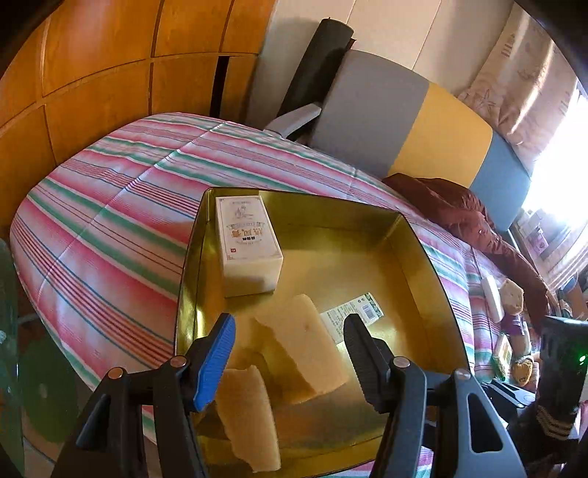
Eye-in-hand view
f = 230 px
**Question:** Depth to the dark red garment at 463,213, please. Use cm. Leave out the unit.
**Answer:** 36.7

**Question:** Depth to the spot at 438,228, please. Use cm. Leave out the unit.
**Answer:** 41.2

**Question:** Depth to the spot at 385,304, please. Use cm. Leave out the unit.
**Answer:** 25.1

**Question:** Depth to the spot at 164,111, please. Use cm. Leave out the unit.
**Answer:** 61.6

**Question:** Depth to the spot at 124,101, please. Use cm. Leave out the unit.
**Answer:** 42.3

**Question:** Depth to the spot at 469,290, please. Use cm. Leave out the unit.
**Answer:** 34.0

